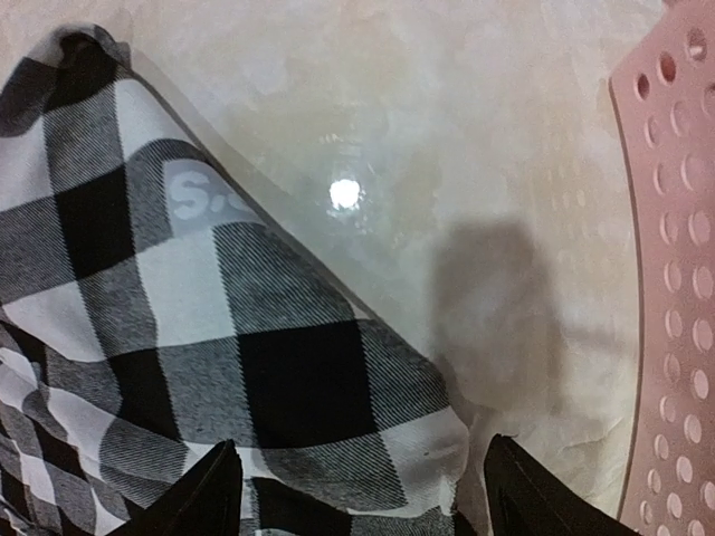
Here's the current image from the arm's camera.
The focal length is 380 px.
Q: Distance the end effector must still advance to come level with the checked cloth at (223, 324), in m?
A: around 0.033 meters
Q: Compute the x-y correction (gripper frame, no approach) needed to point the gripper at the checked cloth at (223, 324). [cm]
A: 4.3 centimeters to the left, 2.3 centimeters up
